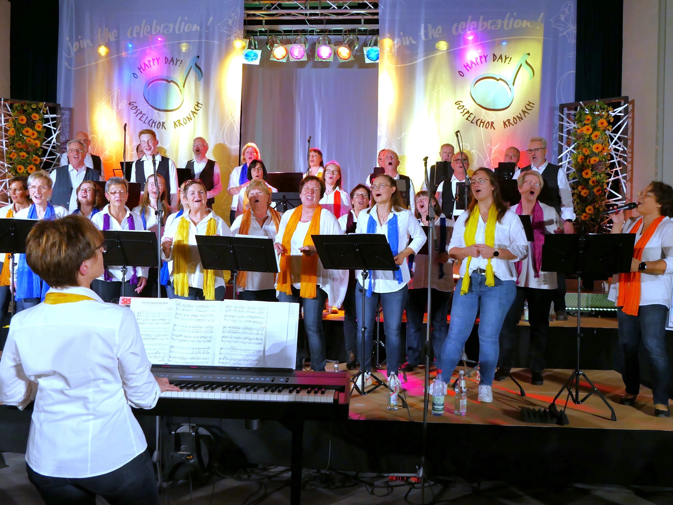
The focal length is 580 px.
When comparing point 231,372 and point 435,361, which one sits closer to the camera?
point 231,372

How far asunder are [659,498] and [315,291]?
2617 mm

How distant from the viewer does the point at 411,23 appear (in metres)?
8.03

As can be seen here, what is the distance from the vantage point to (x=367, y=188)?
5.62 m

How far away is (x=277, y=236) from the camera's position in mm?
4838

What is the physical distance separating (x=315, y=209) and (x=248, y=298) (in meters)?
0.91

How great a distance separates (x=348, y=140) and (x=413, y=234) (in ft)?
18.1

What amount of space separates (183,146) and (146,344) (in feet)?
19.1

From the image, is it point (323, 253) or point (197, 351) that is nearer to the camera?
point (197, 351)

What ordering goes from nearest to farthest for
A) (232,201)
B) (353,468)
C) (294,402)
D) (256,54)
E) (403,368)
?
(294,402) < (353,468) < (403,368) < (232,201) < (256,54)

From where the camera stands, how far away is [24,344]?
1667mm

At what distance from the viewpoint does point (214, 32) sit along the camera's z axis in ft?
26.8

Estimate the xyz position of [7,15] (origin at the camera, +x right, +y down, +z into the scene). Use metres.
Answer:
(-4.87, -3.51, 8.53)

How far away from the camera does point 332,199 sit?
621 centimetres

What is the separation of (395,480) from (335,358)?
6.36 ft

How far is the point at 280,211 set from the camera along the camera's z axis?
620 centimetres

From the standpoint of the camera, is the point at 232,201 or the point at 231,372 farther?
the point at 232,201

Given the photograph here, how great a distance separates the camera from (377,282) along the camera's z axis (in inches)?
169

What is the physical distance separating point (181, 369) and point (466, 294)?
2.03m

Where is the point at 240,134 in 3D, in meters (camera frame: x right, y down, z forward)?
(-1.50, -1.83, 9.04)

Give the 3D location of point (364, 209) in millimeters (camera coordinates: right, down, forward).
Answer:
(245, -377, 5105)

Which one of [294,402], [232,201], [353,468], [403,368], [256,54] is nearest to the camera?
[294,402]

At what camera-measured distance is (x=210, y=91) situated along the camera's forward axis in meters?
8.20
